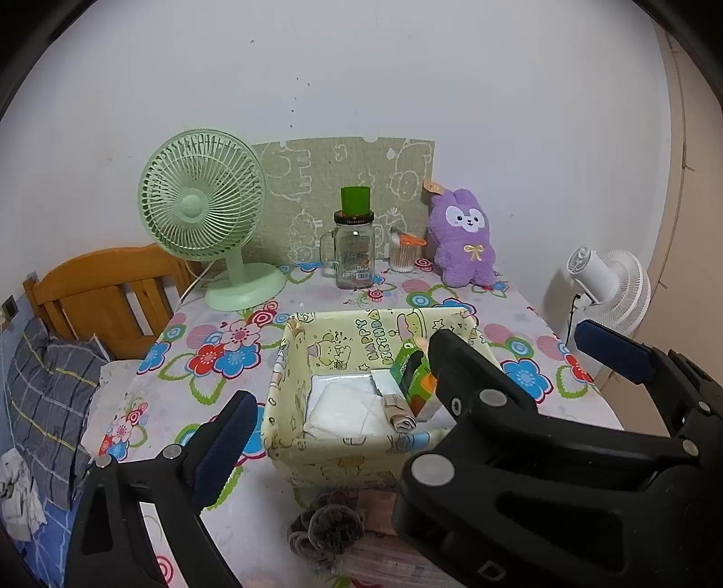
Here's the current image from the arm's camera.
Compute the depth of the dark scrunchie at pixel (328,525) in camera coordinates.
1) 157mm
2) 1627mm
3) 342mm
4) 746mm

1) 157mm

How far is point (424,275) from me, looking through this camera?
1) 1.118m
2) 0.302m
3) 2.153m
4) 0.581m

4) 0.581m

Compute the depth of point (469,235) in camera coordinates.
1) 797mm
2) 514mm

2) 514mm

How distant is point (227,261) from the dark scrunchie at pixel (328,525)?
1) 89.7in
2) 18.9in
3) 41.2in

2) 18.9in

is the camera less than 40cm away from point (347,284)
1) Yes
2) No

2) No

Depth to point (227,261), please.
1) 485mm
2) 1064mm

1) 485mm

